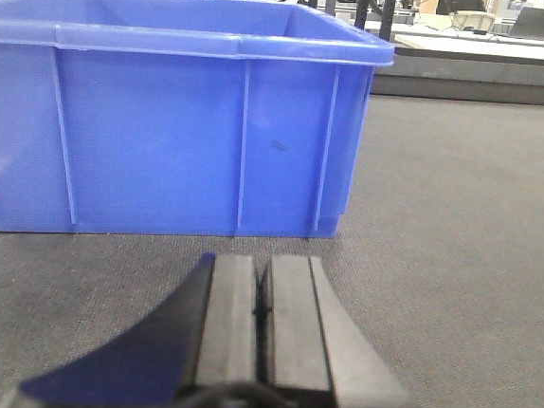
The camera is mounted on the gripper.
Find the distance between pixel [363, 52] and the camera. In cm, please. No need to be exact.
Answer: 34 cm.
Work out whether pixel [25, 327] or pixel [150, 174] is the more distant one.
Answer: Pixel [150, 174].
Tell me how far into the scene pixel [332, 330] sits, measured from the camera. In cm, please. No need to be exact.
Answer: 9 cm.
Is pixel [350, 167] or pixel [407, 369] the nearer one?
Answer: Pixel [407, 369].
